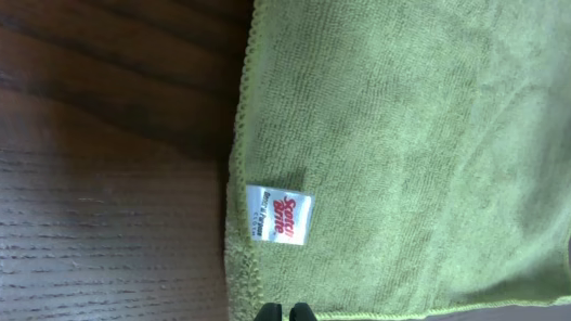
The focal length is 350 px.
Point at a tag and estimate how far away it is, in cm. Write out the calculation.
Location: (278, 207)
Edges: (275, 241), (280, 190)
Size in the image = sqrt((280 - 275)**2 + (241 - 190)**2) = 51 px
True size ~ 2.1 cm
Depth = focal length * true size / size in the image = 350 * 2.1 / 51 = 14.4 cm
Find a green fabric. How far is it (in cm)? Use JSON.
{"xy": [430, 113], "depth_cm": 17.0}
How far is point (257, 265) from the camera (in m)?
0.144
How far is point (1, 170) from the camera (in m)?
0.100
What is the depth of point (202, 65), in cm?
11.9
